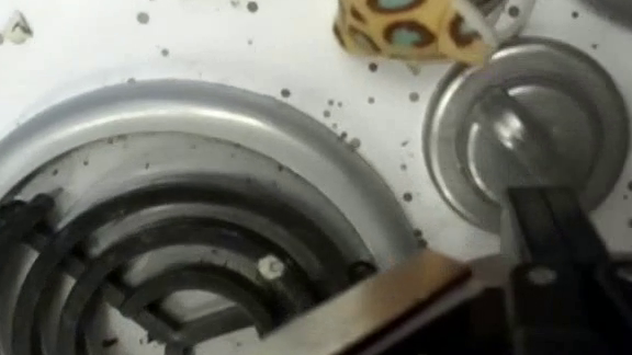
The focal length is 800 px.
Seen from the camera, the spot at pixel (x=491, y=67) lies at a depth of 198 millimeters.
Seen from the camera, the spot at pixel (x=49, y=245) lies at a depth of 215 millimeters.
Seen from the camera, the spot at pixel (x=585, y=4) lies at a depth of 194 millimeters.
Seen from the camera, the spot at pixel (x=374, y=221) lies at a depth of 209 millimeters.
